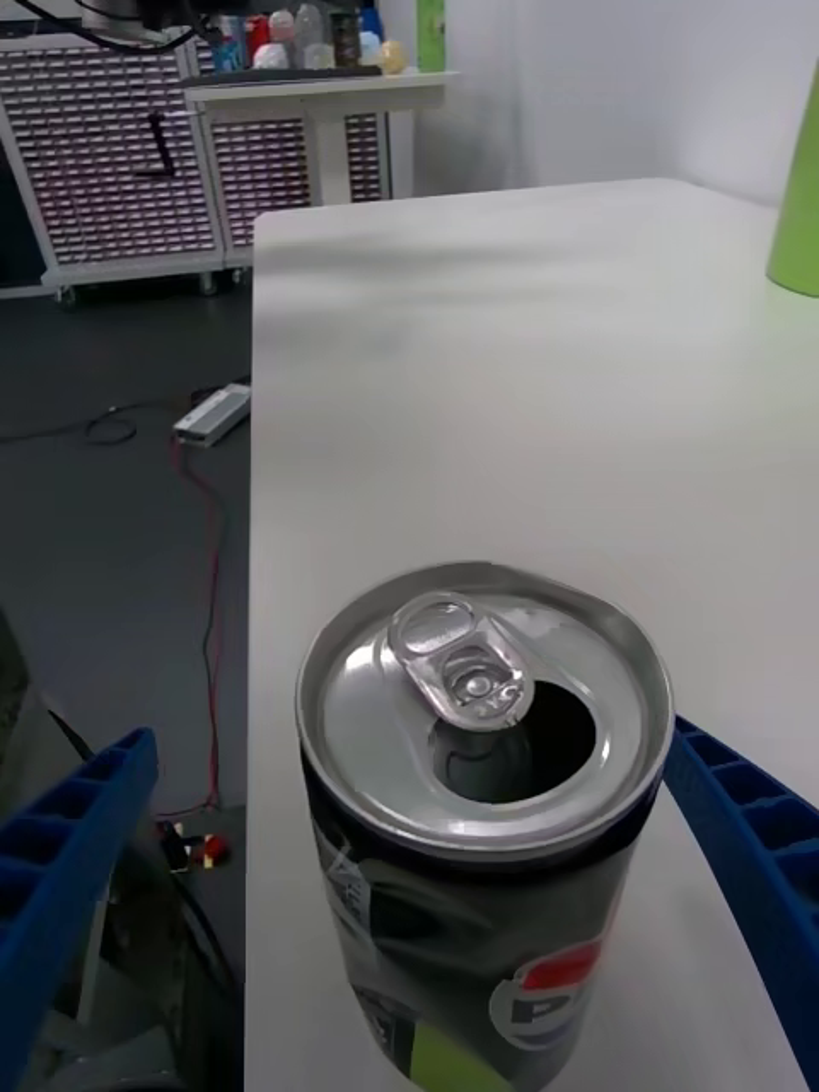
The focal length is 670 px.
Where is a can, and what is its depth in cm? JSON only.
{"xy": [478, 790], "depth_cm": 8.7}
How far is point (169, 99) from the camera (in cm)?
293.3
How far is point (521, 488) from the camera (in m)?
0.321
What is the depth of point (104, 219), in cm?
316.3
